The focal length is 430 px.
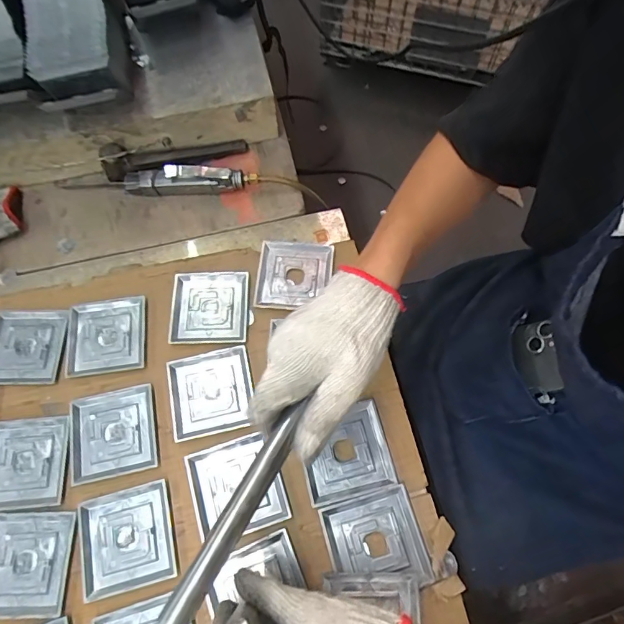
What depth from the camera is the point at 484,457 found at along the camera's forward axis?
46.7cm

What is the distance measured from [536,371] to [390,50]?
124.3 cm

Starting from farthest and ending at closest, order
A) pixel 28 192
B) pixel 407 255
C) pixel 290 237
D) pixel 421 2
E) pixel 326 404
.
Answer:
pixel 421 2 → pixel 28 192 → pixel 290 237 → pixel 407 255 → pixel 326 404

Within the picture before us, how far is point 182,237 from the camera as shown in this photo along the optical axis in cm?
55.9

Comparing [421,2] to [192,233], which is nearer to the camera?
[192,233]

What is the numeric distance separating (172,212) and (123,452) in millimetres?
303

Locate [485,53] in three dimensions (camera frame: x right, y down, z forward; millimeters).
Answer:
(498, -745, 1241)

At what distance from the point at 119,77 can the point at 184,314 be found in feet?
0.970

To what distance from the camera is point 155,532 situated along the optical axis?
428mm

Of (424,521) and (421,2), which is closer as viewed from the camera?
(424,521)

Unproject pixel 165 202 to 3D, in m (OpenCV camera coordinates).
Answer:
(-0.196, -0.146, 0.578)

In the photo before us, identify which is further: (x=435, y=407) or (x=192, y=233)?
(x=192, y=233)

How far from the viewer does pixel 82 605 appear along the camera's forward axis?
40.9 cm

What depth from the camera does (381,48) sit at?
1.355 meters

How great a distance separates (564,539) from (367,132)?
4.281 ft

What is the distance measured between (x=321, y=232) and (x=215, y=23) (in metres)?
0.323

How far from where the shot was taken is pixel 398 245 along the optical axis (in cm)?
34.3

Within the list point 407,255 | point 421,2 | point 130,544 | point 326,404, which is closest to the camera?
point 326,404

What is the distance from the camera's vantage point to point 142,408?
47.5 cm

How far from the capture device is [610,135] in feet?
0.950

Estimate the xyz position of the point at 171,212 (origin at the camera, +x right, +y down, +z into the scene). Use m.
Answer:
(-0.187, -0.132, 0.572)

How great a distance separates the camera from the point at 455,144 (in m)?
0.383

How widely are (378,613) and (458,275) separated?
38.4 cm
